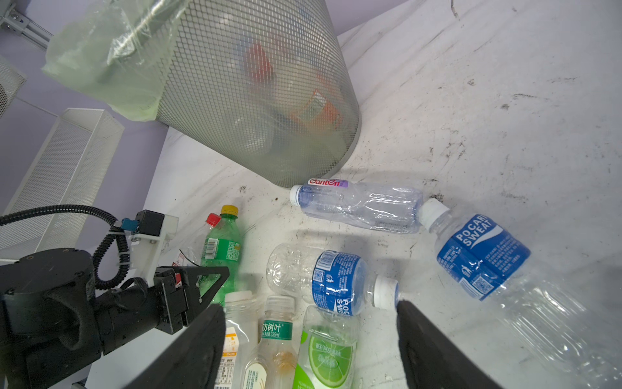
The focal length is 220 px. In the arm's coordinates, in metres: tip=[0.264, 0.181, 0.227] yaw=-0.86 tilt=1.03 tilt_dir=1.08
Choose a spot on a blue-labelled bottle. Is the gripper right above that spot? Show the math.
Blue-labelled bottle: pixel (327, 277)
Spot straight below the gripper: (389, 306)
Offset right in the picture ≈ -0.058 m
Offset up in the picture ≈ 0.028 m
Picture right, in the arm's axes = (cos(yaw), sin(yaw)) = (cos(-0.86), sin(-0.86)) = (0.652, -0.758)
Picture up, in the arm's axes = (-sin(yaw), cos(yaw)) = (0.758, 0.652)
Move = offset right · picture right + offset up · picture up = -0.058 · (0.652, -0.758) + 0.028 · (0.758, 0.652) = (-0.017, 0.062) m
Target = tip + move = (0.264, 0.181) + (-0.017, 0.062) = (0.247, 0.243) m
Distance to move = √((-0.017)² + 0.062²) = 0.064 m
Lined up (within 0.02 m)? 0.064 ≥ 0.02, so no
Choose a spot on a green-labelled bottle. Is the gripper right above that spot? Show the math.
Green-labelled bottle: pixel (223, 241)
Spot straight below the gripper: (389, 306)
Offset right in the picture ≈ -0.257 m
Offset up in the picture ≈ 0.093 m
Picture right, in the arm's axes = (cos(yaw), sin(yaw)) = (cos(-0.86), sin(-0.86)) = (0.652, -0.758)
Picture up, in the arm's axes = (-sin(yaw), cos(yaw)) = (0.758, 0.652)
Move = offset right · picture right + offset up · picture up = -0.257 · (0.652, -0.758) + 0.093 · (0.758, 0.652) = (-0.097, 0.255) m
Target = tip + move = (0.264, 0.181) + (-0.097, 0.255) = (0.167, 0.436) m
Distance to move = √((-0.097)² + 0.255²) = 0.273 m
Lined up (within 0.02 m)? 0.273 ≥ 0.02, so no
